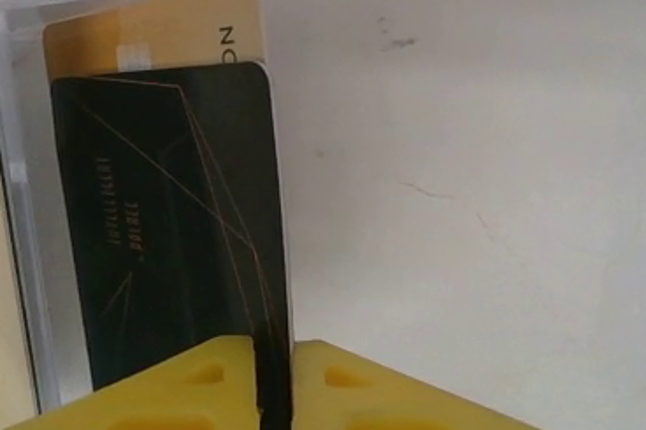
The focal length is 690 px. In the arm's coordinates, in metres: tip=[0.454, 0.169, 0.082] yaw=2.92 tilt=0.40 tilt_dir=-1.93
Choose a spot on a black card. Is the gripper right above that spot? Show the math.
Black card: pixel (171, 215)
Spot straight below the gripper: (262, 256)
Offset right in the picture ≈ -0.015 m
Offset up in the picture ≈ 0.020 m
Picture right, in the arm's axes = (cos(yaw), sin(yaw)) = (cos(2.92), sin(2.92)) = (-0.976, 0.220)
Picture up, in the arm's axes = (-sin(yaw), cos(yaw)) = (-0.220, -0.976)
Move = offset right × picture right + offset up × picture up = -0.015 × (-0.976, 0.220) + 0.020 × (-0.220, -0.976) = (0.010, -0.023) m
Goal = tip + move = (0.454, 0.169) + (0.010, -0.023) = (0.464, 0.146) m
Distance to move = √(0.010² + (-0.023)²) = 0.025 m
Lined up (within 0.02 m)? 0.025 ≥ 0.02, so no
